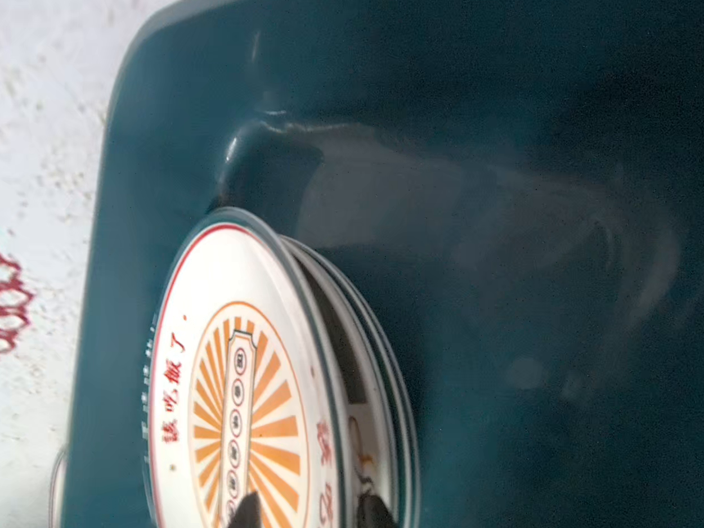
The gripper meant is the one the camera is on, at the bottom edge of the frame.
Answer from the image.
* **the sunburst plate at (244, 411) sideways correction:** Left: 2.8 cm
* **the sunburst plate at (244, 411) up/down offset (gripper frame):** Down: 2.7 cm
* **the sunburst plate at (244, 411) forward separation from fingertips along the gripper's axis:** 6.6 cm
